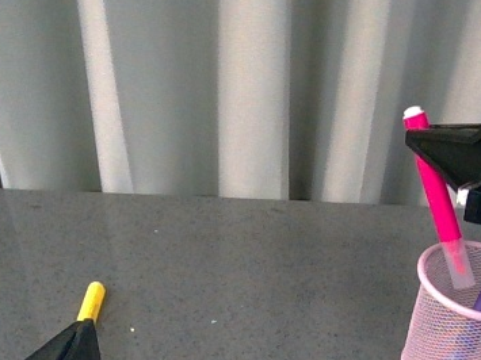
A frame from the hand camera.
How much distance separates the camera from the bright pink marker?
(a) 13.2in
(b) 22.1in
a
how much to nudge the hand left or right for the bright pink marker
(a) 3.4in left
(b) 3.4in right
b
